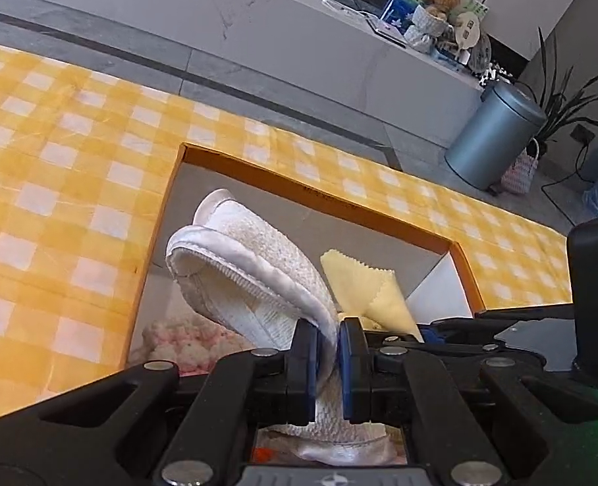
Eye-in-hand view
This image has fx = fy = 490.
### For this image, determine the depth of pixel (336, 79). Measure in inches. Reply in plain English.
The distance from the camera to pixel (336, 79) is 67.6 in.

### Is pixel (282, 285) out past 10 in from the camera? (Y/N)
N

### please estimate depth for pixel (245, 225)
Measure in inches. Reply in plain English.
From where the picture was taken, pixel (245, 225) is about 5.8 in away.

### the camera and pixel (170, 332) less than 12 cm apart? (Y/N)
N

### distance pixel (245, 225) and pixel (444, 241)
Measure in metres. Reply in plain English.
Between pixel (245, 225) and pixel (444, 241), the distance is 0.235 m.

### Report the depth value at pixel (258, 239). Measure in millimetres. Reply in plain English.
The camera is separated from pixel (258, 239) by 145 mm.

